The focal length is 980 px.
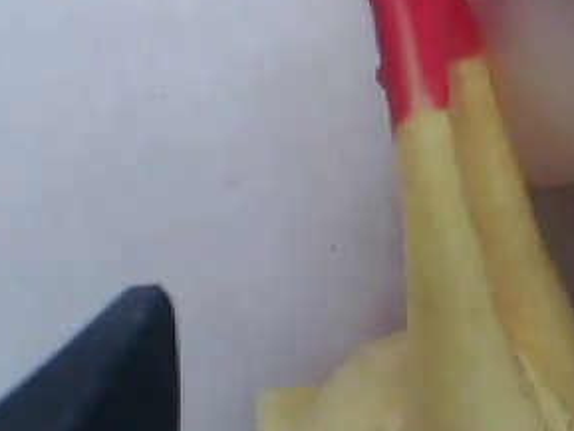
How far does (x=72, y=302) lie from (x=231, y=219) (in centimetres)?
4.6

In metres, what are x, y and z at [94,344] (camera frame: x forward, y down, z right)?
(0.105, 0.013, -0.019)

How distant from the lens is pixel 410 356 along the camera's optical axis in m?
0.199

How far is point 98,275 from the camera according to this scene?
0.262m

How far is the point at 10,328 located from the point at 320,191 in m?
0.088

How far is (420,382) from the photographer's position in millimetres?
196

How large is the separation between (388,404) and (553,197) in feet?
0.378

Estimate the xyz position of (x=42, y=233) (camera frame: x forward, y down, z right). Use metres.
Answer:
(0.261, 0.004, -0.062)

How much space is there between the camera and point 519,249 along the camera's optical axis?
0.686 feet

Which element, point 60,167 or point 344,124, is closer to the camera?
point 60,167

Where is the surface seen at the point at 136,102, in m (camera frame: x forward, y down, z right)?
(0.273, -0.031, -0.041)

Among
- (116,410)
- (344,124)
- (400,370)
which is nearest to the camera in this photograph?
(116,410)

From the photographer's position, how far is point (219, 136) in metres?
0.278

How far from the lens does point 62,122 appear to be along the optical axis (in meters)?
0.267

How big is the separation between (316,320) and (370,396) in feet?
0.185

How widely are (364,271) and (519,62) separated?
8.4 centimetres

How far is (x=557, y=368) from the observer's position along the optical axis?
210mm

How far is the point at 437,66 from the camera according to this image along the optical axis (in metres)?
0.191

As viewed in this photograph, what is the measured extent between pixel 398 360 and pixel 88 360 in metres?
0.132

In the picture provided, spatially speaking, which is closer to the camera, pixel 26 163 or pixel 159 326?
pixel 159 326

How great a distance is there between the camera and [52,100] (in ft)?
0.878

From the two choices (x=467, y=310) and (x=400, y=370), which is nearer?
(x=467, y=310)

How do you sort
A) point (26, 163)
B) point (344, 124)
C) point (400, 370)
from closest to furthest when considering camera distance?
point (400, 370) → point (26, 163) → point (344, 124)
